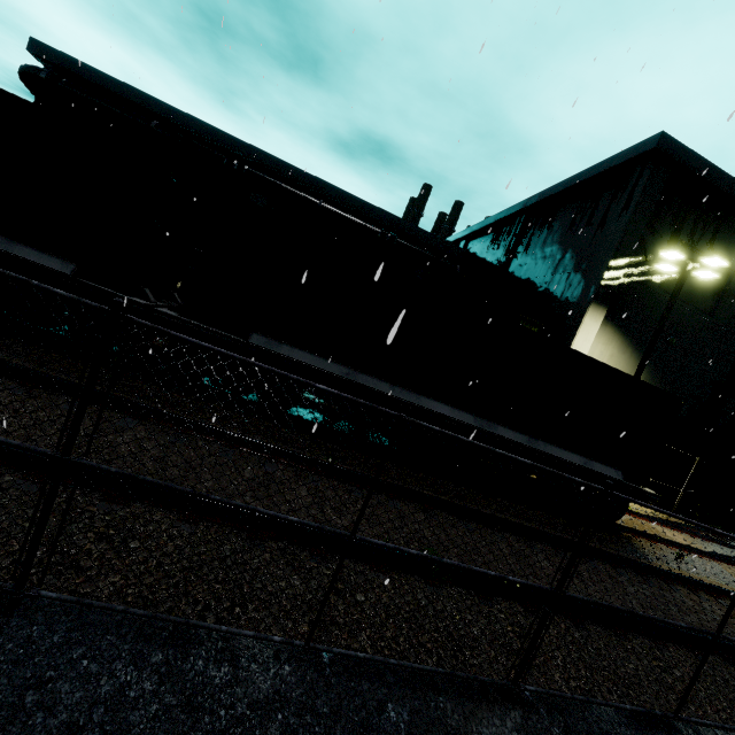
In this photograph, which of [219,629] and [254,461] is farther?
[254,461]

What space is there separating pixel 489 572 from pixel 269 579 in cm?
205

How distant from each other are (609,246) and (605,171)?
4589mm

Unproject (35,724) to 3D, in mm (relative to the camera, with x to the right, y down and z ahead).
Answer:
(-1933, 2073, 2137)

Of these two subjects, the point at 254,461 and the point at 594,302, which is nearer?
the point at 254,461

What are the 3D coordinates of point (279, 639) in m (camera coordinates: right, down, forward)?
(-0.70, 2.17, 2.94)

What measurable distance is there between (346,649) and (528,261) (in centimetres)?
2604

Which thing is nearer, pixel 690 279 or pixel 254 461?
pixel 254 461

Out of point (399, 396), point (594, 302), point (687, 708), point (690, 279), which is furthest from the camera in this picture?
point (690, 279)

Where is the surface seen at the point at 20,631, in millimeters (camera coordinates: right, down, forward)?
(-2310, 1752, 2443)

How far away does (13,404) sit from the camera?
15.3 feet

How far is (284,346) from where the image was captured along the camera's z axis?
7.75 metres

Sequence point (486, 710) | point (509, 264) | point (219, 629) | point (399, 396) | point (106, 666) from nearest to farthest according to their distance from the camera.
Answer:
point (106, 666), point (219, 629), point (486, 710), point (399, 396), point (509, 264)

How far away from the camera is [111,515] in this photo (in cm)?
347

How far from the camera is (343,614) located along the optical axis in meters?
3.50

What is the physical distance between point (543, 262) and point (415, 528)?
22.1m

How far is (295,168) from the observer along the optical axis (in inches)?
902

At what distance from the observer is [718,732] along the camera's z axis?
413 centimetres

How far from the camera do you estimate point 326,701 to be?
2822 millimetres

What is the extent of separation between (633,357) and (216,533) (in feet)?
70.0

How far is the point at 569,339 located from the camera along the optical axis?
17781 mm

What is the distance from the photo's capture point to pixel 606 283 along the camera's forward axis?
17.3 meters

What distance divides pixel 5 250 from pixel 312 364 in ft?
19.2
